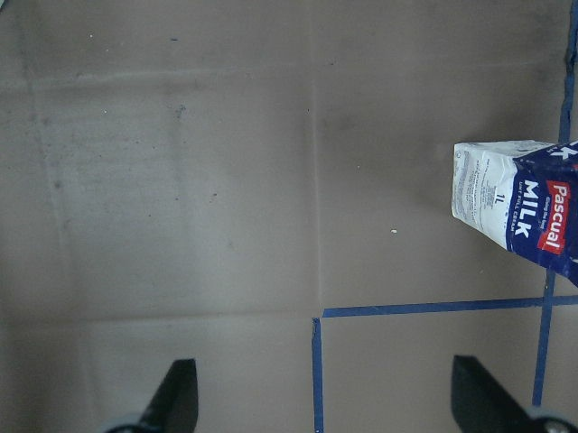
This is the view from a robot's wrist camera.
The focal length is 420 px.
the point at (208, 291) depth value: 42.0 centimeters
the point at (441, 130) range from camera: 38.6 centimeters
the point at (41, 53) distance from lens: 36.6 centimeters
